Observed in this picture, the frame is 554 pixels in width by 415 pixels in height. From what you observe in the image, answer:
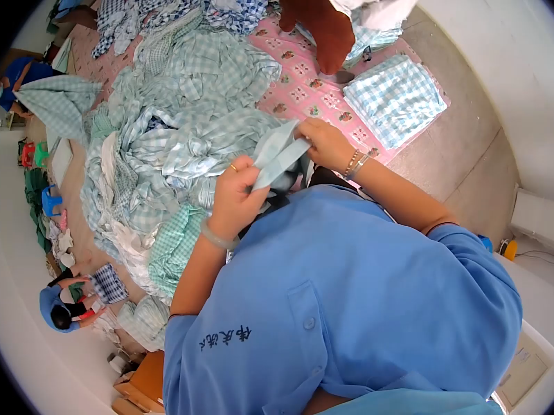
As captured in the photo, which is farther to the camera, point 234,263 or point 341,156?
point 341,156

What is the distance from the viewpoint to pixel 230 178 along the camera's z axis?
0.873 feet

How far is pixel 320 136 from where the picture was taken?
342 millimetres

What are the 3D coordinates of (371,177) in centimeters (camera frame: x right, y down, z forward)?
(15.9, -5.1, 33.0)

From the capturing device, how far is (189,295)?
0.982 feet

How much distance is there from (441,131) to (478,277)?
1.909 meters

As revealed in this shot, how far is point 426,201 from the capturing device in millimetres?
295

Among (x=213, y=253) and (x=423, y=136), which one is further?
(x=423, y=136)

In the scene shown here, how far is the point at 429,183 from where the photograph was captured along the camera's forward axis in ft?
4.622

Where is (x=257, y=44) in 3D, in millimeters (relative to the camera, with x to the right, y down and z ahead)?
(-158, -1135, 1158)

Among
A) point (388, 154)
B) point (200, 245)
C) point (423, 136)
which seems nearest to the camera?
point (200, 245)

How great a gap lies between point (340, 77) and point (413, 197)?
120.1cm

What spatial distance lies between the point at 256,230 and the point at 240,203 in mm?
111

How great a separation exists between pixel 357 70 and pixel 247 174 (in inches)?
58.07

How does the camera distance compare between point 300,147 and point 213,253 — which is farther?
point 300,147

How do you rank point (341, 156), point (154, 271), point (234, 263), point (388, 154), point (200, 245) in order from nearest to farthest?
1. point (234, 263)
2. point (200, 245)
3. point (341, 156)
4. point (154, 271)
5. point (388, 154)

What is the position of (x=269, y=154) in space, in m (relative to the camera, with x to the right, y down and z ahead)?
(-0.013, -0.081, 0.316)

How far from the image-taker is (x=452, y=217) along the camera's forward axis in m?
1.364

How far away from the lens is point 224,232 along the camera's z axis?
0.293 metres

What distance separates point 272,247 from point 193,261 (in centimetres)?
14.1

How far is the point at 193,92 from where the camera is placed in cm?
116.9

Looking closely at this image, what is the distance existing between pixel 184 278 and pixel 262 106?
1198 mm

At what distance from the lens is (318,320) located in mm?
165
